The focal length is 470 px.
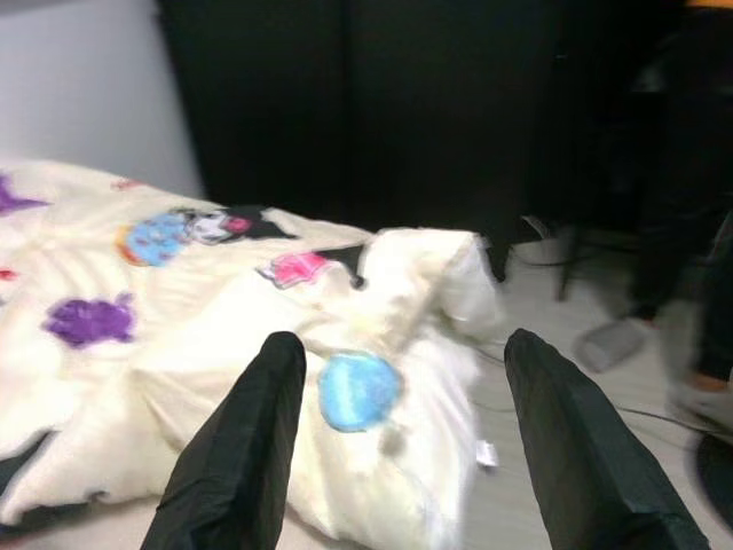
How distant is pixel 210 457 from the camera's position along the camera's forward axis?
0.218 ft

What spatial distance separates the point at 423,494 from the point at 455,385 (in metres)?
0.193

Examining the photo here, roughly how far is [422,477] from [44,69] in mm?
985

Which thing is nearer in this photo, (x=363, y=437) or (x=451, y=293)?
(x=363, y=437)

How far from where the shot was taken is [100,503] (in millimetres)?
432

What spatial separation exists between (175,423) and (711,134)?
99.5cm

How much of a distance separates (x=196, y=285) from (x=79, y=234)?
0.807 feet

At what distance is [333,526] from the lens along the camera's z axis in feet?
1.266

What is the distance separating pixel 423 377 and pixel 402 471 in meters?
0.172

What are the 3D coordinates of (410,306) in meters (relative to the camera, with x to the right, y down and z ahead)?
(0.046, 0.039, 0.549)

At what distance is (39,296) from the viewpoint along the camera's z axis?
602 mm

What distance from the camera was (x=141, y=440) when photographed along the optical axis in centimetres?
38.9

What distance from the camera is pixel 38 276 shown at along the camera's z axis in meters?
0.638

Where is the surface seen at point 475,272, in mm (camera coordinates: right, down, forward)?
(131, -2, 586)

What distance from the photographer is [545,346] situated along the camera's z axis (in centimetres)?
9.6

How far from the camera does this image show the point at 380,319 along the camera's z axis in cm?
53.1

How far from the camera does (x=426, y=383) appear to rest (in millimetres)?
537

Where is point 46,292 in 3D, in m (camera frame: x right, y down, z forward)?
(-0.425, 0.026, 0.610)

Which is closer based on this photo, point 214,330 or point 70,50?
point 214,330

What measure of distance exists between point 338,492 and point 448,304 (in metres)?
0.290

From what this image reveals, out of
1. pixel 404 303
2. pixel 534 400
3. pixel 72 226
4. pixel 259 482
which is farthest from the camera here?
pixel 72 226

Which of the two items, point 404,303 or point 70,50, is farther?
point 70,50

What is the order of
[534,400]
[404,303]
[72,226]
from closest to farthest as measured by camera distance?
[534,400], [404,303], [72,226]
